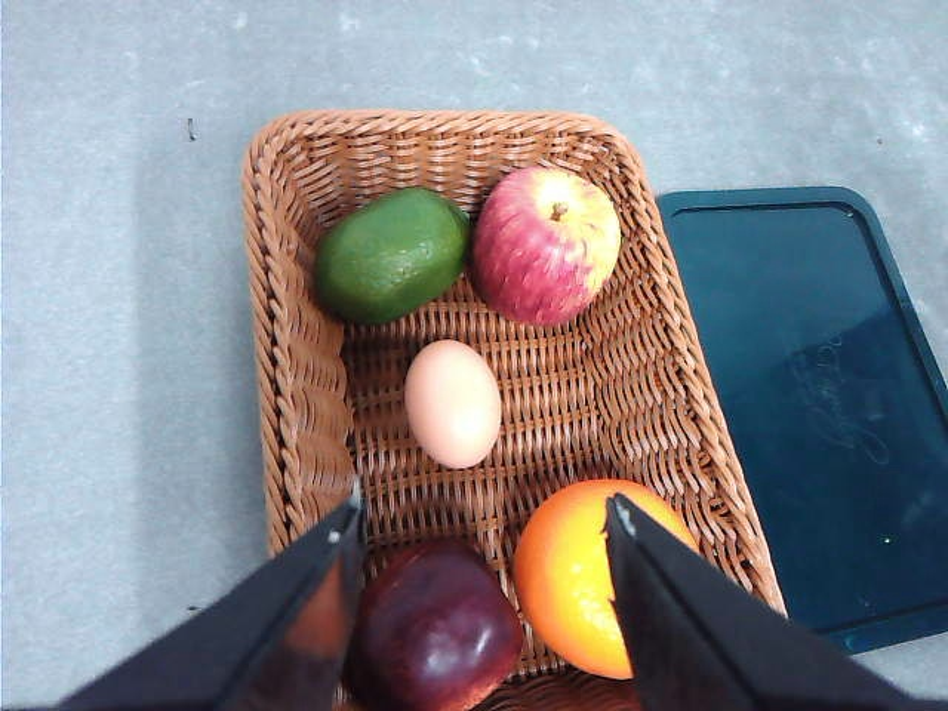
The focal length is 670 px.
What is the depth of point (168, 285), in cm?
34.2
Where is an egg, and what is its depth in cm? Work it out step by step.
Location: (452, 396)
Edge pixels: (452, 341), (452, 467)
Size in the image = 467 - 341 = 126 px
Actual size ≈ 5.8 cm
Depth = focal length * actual size / size in the image = 670 * 5.8 / 126 = 30.8 cm
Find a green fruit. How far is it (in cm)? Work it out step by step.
Location: (393, 255)
Edge pixels: (318, 298), (466, 213)
Size in the image = sqrt((466 - 318)^2 + (298 - 213)^2) = 171 px
Actual size ≈ 8.2 cm
Depth = focal length * actual size / size in the image = 670 * 8.2 / 171 = 32.1 cm
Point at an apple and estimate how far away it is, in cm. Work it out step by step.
Location: (548, 236)
Edge pixels: (520, 320), (569, 174)
Size in the image = sqrt((569 - 520)^2 + (320 - 174)^2) = 154 px
Actual size ≈ 7.4 cm
Depth = focal length * actual size / size in the image = 670 * 7.4 / 154 = 32.2 cm
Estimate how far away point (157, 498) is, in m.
0.304
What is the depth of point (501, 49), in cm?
45.0
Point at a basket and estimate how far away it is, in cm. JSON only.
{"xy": [608, 393], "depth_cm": 34.9}
